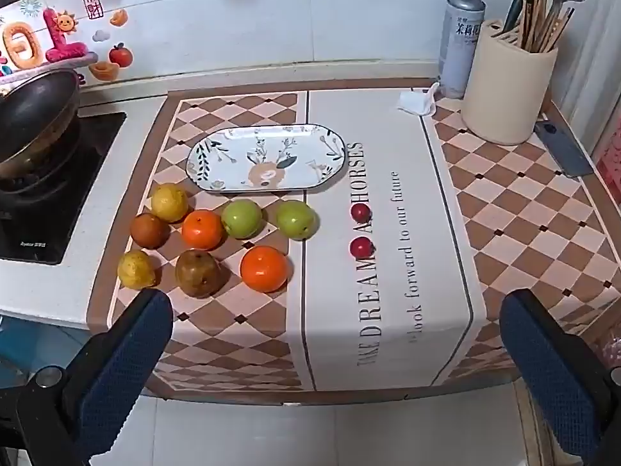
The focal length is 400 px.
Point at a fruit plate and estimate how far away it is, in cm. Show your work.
Location: (272, 158)
Opposite edges: (186, 162), (346, 155)
Size in pixels = √((346 - 186)² + (162 - 155)²) = 160 px
Physical size ≈ 28.3 cm
Depth = focal length × physical size / size in pixels = 400 × 28.3 / 160 = 70.8 cm
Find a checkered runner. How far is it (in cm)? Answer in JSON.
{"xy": [229, 343], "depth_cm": 49.8}
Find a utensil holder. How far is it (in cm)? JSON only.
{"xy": [510, 79], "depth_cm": 61.6}
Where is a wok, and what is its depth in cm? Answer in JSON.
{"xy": [18, 132], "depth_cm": 68.0}
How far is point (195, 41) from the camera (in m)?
0.786
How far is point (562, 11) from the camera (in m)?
0.559
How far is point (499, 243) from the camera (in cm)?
56.7
